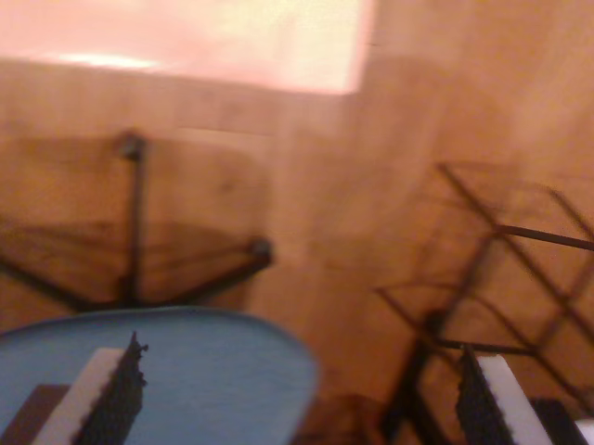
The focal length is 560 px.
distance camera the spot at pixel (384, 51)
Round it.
31 centimeters
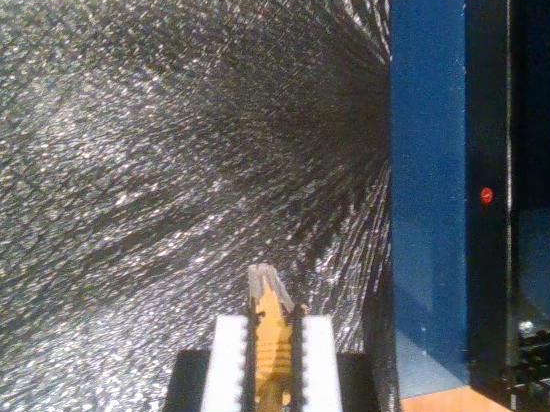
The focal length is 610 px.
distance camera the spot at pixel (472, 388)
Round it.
47 centimeters
